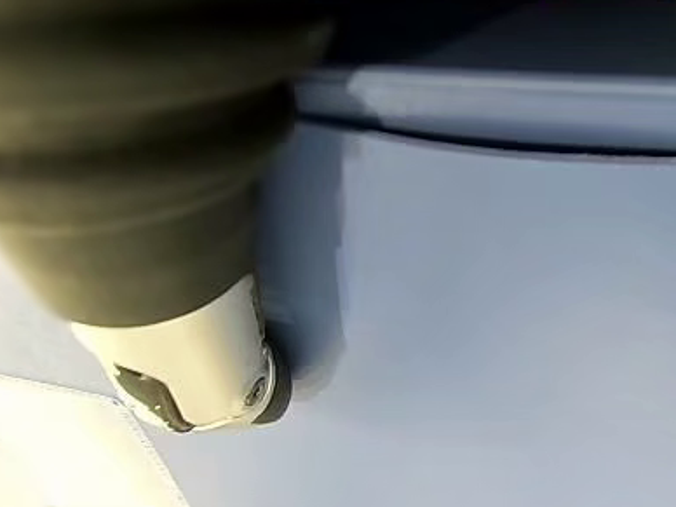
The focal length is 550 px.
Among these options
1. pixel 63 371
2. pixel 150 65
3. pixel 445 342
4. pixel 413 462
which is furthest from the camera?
pixel 63 371

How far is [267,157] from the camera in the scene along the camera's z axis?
0.254 ft

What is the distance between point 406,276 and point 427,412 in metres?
0.05

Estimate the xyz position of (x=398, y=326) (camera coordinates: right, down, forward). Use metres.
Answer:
(0.012, 0.015, 0.111)

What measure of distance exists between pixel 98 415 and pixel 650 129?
0.17 m

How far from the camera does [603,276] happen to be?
0.290 feet

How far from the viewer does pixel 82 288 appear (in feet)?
0.27

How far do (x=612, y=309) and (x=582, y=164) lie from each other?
0.03 metres

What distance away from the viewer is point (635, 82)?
0.06 m

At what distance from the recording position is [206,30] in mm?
62

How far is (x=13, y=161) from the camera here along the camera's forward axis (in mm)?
69

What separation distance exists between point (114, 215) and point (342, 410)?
7.6 cm

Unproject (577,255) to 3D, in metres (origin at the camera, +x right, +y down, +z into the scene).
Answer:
(0.040, 0.000, 0.089)

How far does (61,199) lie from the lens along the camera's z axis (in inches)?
2.78

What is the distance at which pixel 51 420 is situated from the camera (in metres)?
0.20

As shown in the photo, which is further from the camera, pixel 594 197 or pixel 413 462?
pixel 413 462

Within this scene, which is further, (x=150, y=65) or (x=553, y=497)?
(x=553, y=497)

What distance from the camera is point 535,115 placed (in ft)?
0.22

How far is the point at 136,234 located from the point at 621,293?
0.07m

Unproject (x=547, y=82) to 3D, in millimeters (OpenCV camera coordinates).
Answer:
(26, -21, 67)

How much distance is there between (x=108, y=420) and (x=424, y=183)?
135mm

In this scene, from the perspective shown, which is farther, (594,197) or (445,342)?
(445,342)

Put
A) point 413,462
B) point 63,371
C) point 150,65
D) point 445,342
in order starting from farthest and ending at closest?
point 63,371, point 413,462, point 445,342, point 150,65
